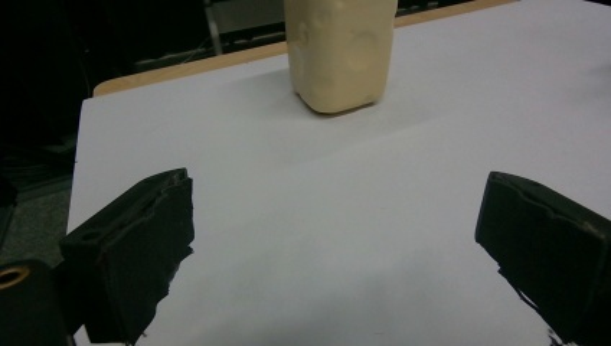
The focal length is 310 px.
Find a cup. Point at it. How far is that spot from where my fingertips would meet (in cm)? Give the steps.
Where the fingertips would meet: at (332, 193), depth ≈ 11.4 cm
Cup: at (340, 55), depth ≈ 26.5 cm
Forward = object depth - fingertip depth = 26.5 - 11.4 = 15.1 cm
Right of the fingertips ≈ 2.0 cm
Down from the fingertips ≈ -10.7 cm
Distance = √(forward² + right² + down²) = √(15.1² + 2.0² + (-10.7)²) = 18.6 cm
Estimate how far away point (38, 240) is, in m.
0.996
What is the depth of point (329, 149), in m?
0.273
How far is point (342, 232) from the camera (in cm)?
20.7
